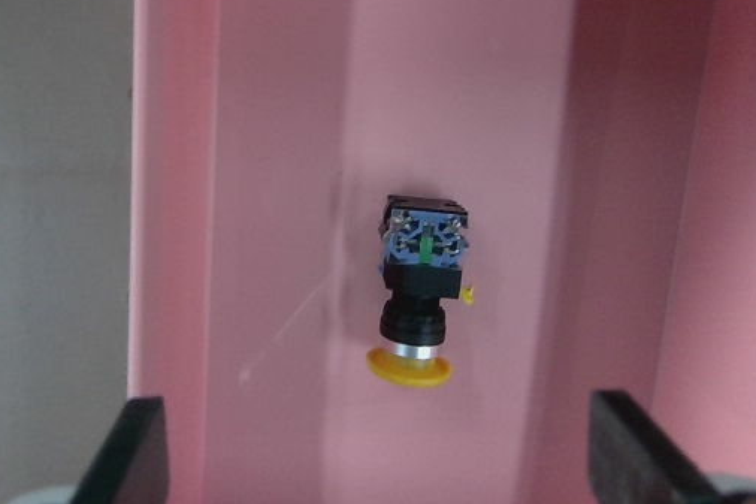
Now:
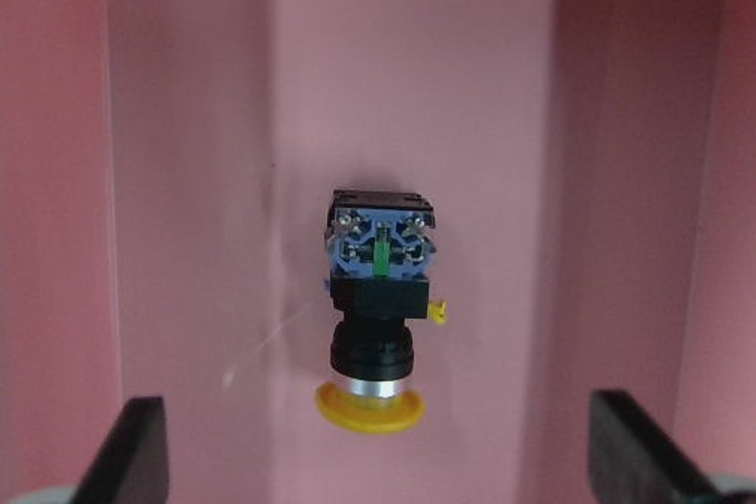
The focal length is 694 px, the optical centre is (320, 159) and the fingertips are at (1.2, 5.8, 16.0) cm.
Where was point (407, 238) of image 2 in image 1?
[446, 235]
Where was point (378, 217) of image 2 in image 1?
[425, 218]
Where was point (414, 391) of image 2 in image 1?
[444, 358]
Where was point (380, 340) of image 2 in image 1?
[421, 314]
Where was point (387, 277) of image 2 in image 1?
[430, 265]
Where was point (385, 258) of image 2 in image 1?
[429, 250]
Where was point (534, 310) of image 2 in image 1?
[543, 298]
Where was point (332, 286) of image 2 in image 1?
[385, 270]
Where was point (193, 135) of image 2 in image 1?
[279, 147]
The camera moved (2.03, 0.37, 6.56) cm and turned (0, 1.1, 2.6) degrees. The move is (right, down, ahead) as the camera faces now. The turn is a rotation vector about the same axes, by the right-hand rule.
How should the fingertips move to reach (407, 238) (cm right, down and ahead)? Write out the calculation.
Same point in image 1: (446, 235)
Lens distortion: small
Without the rotation = (446, 235) rotated by (0, -1.1, -2.6) degrees = (436, 229)
Disparity in x = 436 − 407 = 29 px
Pixels from centre = 436 − 320 = 116 px
Depth = (focal length × move right − pixels from centre × move ahead) ÷ disparity = (694 × 2.03 − 116 × 6.56) ÷ 29 = (1408.82 − 760.96) ÷ 29 = 647.86 ÷ 29 = 22.3 cm
Right of the camera = (x − centre x) × depth ÷ focal length = (407 − 320) × 22.3 ÷ 694 = 2.8 cm
Down from the camera = (y − centre y) × depth ÷ focal length = (238 − 159) × 22.3 ÷ 694 = 2.5 cm
From the fingertips = (right, down, depth) − fingertips = (2.8, 2.5, 22.3) − (1.2, 5.8, 16.0) = (1.6, -3.3, 6.3) cm
Would the fingertips close on that exact spot? no
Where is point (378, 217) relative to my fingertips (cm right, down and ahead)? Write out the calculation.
Same point in image 1: (425, 218)
Lens distortion: small
Without the rotation = (425, 218) rotated by (0, -1.1, -2.6) degrees = (414, 213)
Disparity in x = 414 − 378 = 36 px
Pixels from centre = 414 − 320 = 94 px
Depth = (focal length × move right − pixels from centre × move ahead) ÷ disparity = (694 × 2.03 − 94 × 6.56) ÷ 36 = (1408.82 − 616.64) ÷ 36 = 792.18 ÷ 36 = 22.0 cm
Right of the camera = (x − centre x) × depth ÷ focal length = (378 − 320) × 22.0 ÷ 694 = 1.8 cm
Down from the camera = (y − centre y) × depth ÷ focal length = (217 − 159) × 22.0 ÷ 694 = 1.8 cm
From the fingertips = (right, down, depth) − fingertips = (1.8, 1.8, 22.0) − (1.2, 5.8, 16.0) = (0.6, -4.0, 6.0) cm
Would the fingertips close on that exact spot? no
